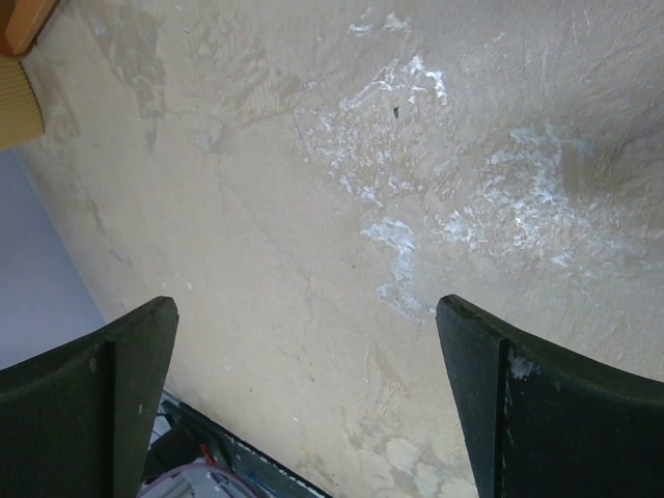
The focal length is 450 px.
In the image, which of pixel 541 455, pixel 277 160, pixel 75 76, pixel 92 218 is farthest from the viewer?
pixel 92 218

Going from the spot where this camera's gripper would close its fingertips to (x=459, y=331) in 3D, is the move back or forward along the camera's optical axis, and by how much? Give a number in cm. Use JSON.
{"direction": "back", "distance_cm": 2.0}

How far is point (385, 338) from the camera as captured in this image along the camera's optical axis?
0.868 feet

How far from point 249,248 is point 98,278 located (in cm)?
50.9

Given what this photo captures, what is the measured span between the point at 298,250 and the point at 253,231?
44 mm

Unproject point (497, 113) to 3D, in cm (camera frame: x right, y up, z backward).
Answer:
(5.8, 4.8, -16.2)

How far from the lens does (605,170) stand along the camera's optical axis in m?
0.147

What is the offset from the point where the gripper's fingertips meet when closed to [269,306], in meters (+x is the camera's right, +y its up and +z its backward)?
(-0.040, -0.027, -0.198)

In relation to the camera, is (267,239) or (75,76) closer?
(267,239)

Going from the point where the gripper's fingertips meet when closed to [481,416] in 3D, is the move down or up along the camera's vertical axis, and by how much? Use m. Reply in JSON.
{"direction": "down", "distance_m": 0.024}

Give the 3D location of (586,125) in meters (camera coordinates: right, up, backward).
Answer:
(0.080, 0.039, -0.144)

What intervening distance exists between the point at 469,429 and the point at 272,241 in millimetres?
202

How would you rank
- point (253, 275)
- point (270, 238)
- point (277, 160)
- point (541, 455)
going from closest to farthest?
point (541, 455), point (277, 160), point (270, 238), point (253, 275)

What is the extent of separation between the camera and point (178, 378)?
640mm

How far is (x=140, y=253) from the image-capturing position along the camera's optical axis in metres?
0.504

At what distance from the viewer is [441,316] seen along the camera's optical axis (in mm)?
146

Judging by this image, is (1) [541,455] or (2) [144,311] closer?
(1) [541,455]

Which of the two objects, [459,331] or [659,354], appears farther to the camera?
[659,354]

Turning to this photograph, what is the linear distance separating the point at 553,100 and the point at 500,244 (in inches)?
2.34

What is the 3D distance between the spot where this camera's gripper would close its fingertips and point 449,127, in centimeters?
8.9

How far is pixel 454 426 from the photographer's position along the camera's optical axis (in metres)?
0.258

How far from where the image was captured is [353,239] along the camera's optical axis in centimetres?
24.4

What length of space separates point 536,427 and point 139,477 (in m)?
0.097

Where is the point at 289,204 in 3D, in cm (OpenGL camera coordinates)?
(-2.6, 2.6, -26.9)

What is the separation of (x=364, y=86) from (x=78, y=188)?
0.497m

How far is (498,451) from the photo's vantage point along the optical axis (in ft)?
0.338

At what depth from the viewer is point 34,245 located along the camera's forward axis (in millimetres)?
773
